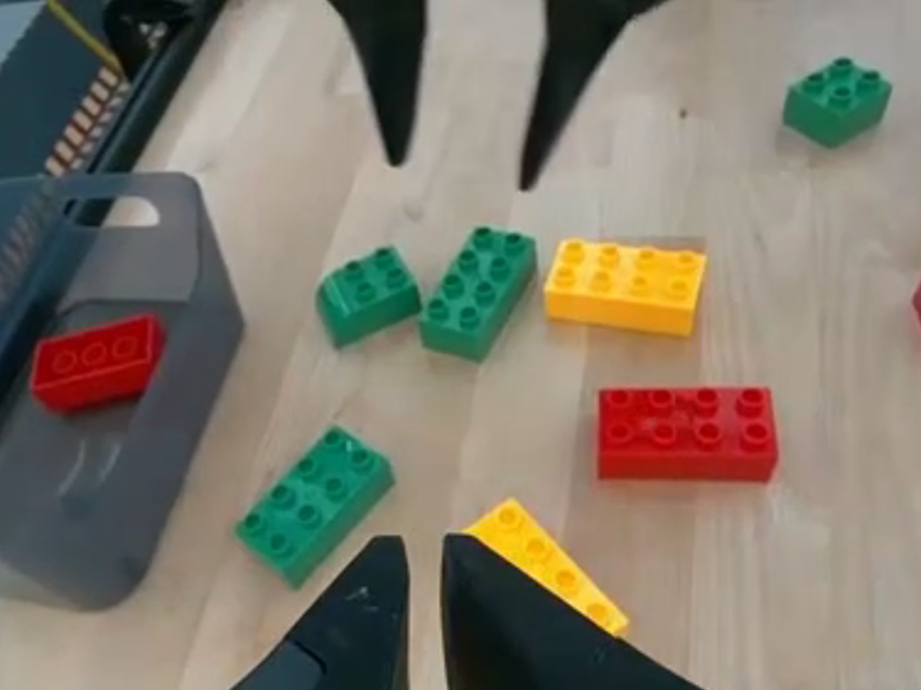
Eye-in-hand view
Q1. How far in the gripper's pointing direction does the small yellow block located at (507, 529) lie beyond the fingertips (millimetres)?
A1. 172 mm.

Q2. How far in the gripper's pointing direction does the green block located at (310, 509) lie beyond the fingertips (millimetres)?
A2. 197 mm.

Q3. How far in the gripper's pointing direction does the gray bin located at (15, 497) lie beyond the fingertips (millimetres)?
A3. 262 mm.

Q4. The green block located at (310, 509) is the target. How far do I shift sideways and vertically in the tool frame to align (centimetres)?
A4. 2.6 cm left, 7.8 cm down.

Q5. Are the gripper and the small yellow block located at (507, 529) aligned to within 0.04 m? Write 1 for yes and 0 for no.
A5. 0

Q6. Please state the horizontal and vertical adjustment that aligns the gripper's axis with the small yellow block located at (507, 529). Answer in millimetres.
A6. 48 mm right, 74 mm down.

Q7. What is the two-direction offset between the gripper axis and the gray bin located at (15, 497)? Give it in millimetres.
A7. 175 mm left, 101 mm down.

